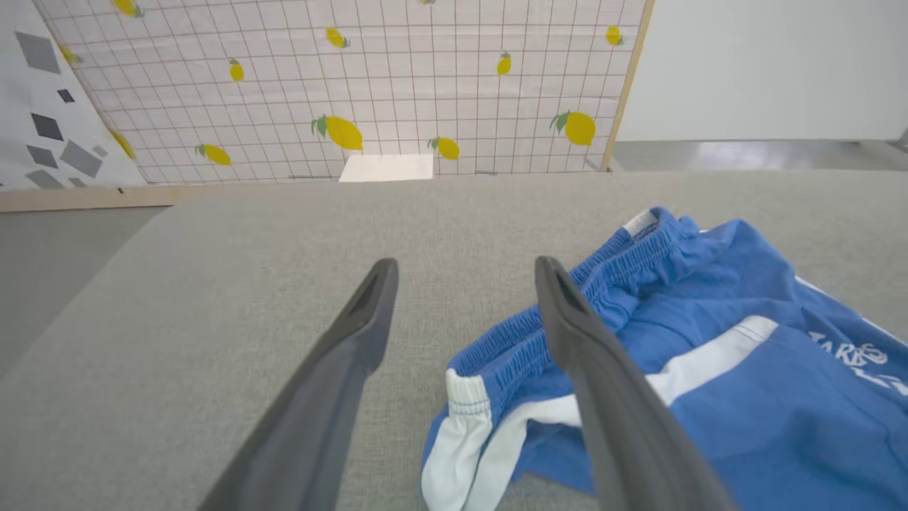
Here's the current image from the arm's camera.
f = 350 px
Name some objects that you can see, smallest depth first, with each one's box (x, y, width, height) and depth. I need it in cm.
blue shorts: [421, 208, 487, 303], 15.5 cm
lemon print curtain: [36, 0, 610, 184], 79.3 cm

